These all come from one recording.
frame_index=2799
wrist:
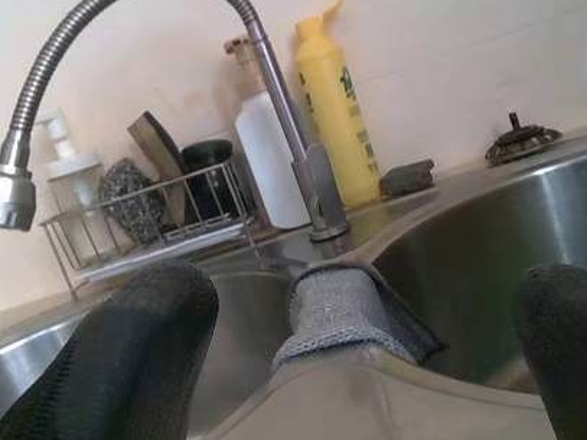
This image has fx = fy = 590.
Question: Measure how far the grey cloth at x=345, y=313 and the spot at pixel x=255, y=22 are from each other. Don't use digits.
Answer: twenty-seven centimetres

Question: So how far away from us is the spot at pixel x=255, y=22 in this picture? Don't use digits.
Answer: forty-nine centimetres

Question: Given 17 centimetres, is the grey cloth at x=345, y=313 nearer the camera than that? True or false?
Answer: false

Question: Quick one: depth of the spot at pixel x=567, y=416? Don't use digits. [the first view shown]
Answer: eight centimetres

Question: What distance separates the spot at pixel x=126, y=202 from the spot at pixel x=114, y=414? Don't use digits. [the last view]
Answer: fifty-five centimetres

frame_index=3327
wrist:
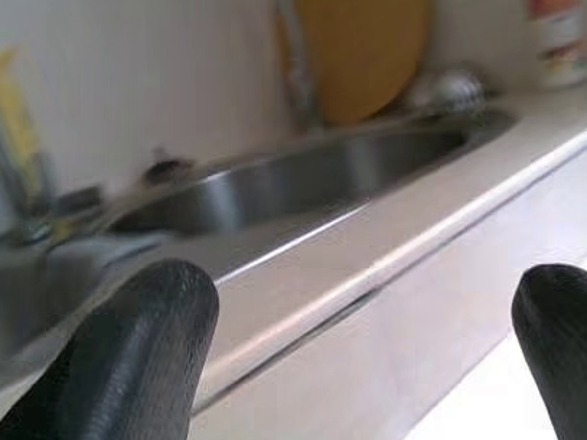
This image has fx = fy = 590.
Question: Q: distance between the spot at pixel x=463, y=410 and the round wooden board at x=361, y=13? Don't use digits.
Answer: sixty-eight centimetres

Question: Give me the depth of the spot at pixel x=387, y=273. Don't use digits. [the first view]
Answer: forty-four centimetres

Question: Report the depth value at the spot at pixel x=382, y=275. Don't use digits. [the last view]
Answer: twenty-six centimetres

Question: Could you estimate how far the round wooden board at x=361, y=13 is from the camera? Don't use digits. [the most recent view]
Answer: eighty-six centimetres

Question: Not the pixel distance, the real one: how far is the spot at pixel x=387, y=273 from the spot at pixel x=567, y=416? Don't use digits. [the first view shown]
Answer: thirty-six centimetres

